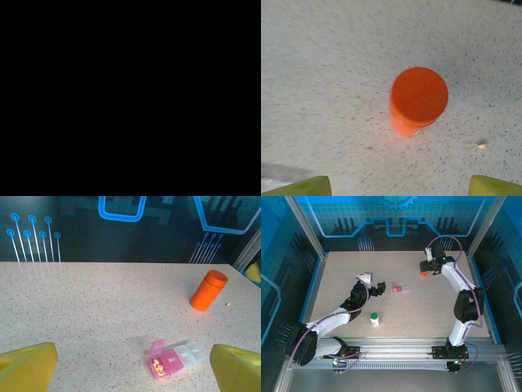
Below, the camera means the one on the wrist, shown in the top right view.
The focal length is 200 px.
**Gripper needs to face the upright bottle near (419,95). What's the shift across and up/down?**
Jog 0.7 inches to the right and 0.5 inches up.

**How far is the upright bottle near (419,95) in front of your fingers, counting only the direction they point?**
About 3.5 inches, forward only.

